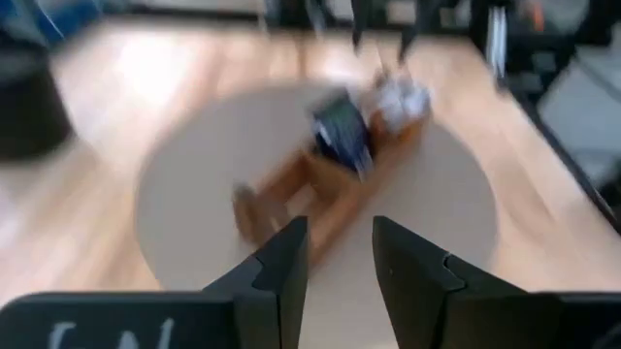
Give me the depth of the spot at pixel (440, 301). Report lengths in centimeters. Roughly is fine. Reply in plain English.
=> The depth of the spot at pixel (440, 301) is 6 cm.
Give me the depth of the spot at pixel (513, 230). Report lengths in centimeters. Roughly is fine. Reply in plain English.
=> The depth of the spot at pixel (513, 230) is 31 cm.
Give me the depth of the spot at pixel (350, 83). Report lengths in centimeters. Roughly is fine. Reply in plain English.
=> The depth of the spot at pixel (350, 83) is 50 cm.
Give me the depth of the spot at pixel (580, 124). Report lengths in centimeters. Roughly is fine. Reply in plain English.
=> The depth of the spot at pixel (580, 124) is 202 cm.
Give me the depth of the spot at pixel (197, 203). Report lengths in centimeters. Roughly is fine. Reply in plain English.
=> The depth of the spot at pixel (197, 203) is 31 cm.
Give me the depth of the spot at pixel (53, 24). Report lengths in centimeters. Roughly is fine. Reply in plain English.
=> The depth of the spot at pixel (53, 24) is 216 cm.
